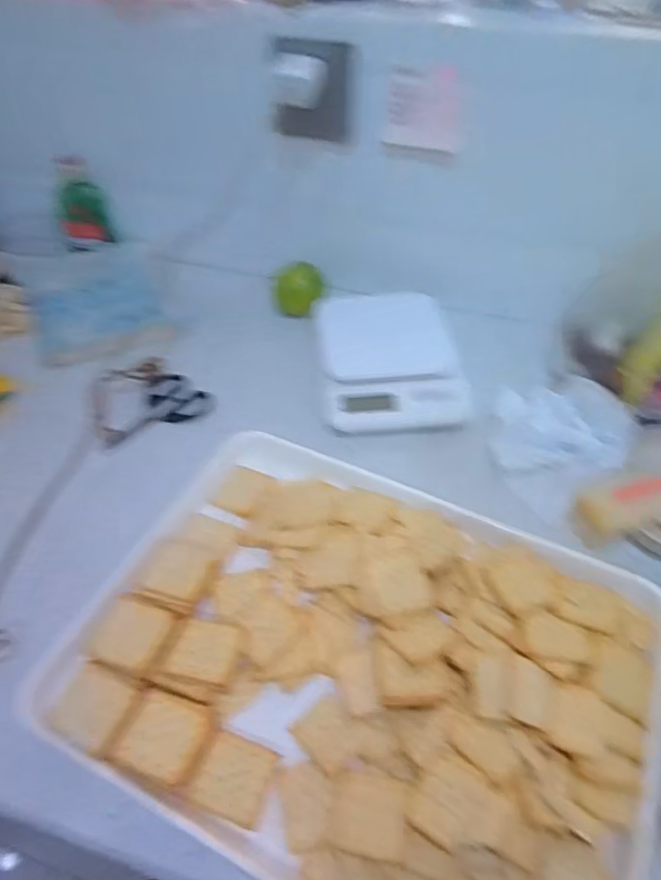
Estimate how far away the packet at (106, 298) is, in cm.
70.8
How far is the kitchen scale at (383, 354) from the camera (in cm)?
63.6
